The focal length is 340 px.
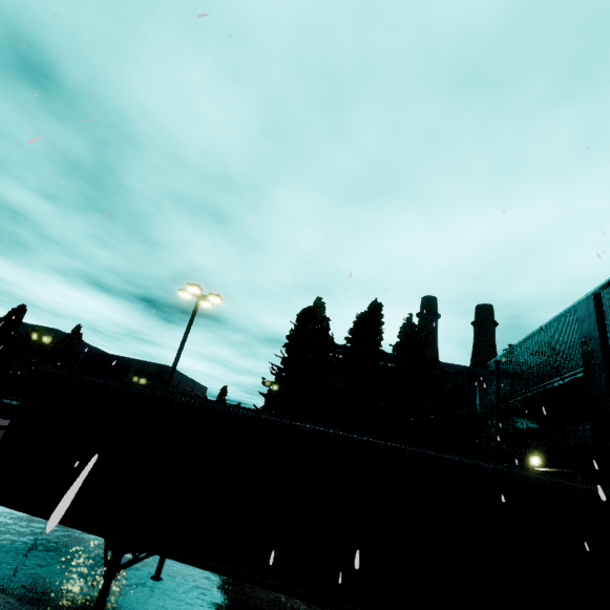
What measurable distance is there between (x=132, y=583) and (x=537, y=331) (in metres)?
16.4

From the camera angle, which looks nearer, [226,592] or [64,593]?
[64,593]

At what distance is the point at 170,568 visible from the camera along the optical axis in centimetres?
791

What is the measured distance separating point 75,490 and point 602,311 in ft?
47.7

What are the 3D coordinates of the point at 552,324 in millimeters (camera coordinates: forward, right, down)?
(13884, 10220, 857)

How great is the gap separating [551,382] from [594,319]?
11.2 feet

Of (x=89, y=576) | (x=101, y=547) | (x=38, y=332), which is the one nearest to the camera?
(x=89, y=576)

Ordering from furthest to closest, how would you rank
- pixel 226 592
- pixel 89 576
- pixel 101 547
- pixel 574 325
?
pixel 574 325 > pixel 101 547 > pixel 226 592 > pixel 89 576

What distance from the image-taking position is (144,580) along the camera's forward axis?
7.03m

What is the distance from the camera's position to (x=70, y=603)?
5.61 meters

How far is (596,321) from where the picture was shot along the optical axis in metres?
11.0

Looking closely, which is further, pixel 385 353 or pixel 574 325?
pixel 385 353

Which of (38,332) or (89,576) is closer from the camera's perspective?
(89,576)

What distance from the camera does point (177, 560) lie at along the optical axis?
5.45m

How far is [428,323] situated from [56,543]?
46.1 m

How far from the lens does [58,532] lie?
8.46m

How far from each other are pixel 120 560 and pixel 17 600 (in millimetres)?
1571

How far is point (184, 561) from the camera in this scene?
5.42m

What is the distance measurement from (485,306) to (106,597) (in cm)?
5144

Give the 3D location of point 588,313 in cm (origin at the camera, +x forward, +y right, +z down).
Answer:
(1147, 965, 31)

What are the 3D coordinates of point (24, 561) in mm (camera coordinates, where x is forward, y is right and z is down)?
(6649, -5636, 5169)

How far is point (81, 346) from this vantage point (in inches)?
2843

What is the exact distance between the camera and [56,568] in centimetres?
665
